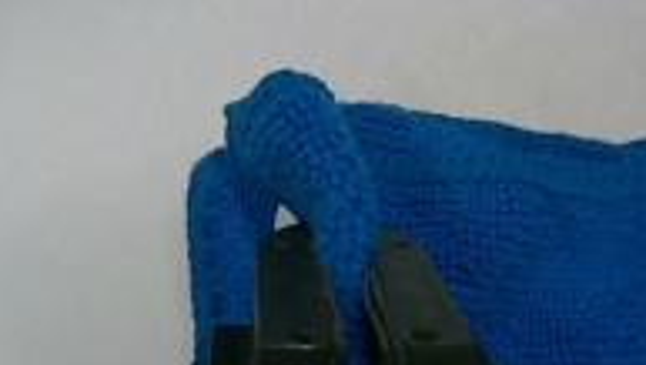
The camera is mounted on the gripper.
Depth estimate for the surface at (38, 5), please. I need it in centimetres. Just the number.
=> 19.9
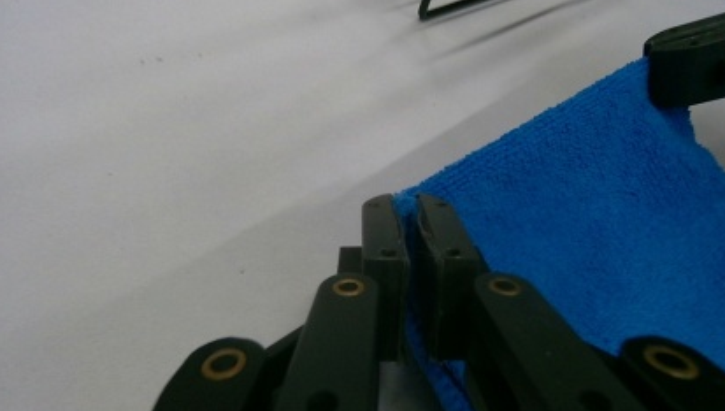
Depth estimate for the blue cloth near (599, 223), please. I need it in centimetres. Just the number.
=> 13.7
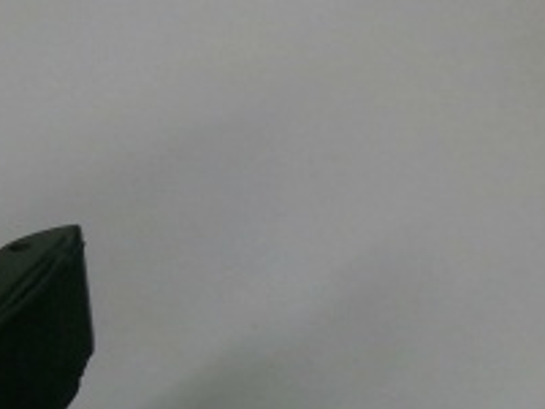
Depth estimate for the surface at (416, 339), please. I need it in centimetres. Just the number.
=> 15.2
